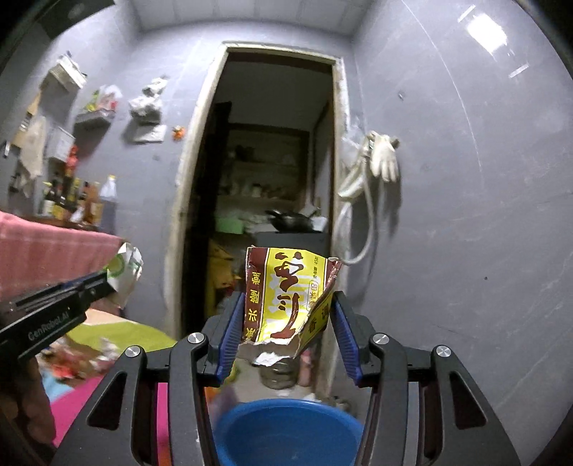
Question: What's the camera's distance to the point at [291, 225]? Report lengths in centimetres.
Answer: ~148.5 centimetres

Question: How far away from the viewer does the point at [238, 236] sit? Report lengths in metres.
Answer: ~2.031 metres

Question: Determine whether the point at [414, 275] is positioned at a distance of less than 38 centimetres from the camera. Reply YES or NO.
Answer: NO

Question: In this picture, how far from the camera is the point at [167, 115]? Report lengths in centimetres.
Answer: ~83.5 centimetres

